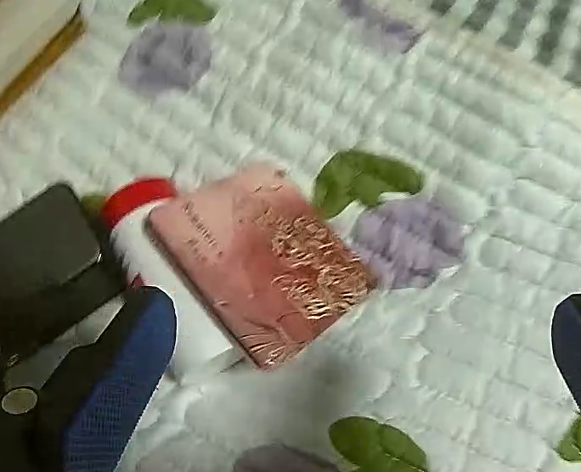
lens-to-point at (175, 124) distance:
23.2 centimetres.
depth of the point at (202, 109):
23.2 centimetres.
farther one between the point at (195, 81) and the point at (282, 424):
The point at (195, 81).
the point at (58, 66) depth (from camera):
25.7 centimetres.
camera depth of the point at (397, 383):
18.6 centimetres.
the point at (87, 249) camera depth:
18.6 centimetres.
